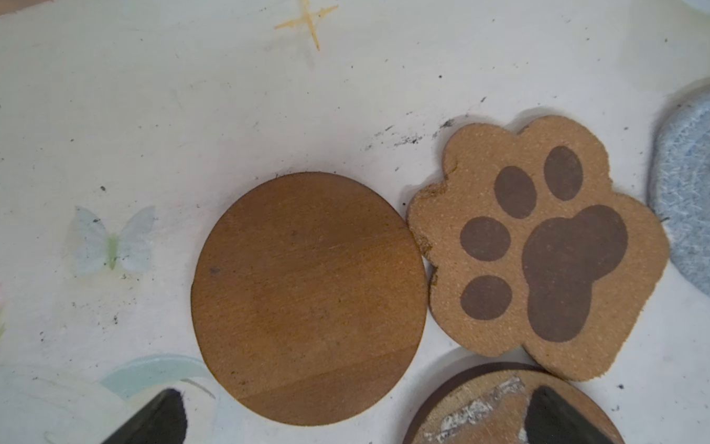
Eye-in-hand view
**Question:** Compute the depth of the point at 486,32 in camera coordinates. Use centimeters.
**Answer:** 18.5 centimeters

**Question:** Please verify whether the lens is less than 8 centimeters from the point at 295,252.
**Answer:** Nope

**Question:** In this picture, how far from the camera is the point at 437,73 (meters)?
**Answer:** 0.184 meters

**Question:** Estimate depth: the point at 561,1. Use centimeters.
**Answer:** 18.6 centimeters

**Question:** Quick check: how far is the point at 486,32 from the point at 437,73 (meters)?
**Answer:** 0.035 meters

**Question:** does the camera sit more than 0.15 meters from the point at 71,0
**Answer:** Yep

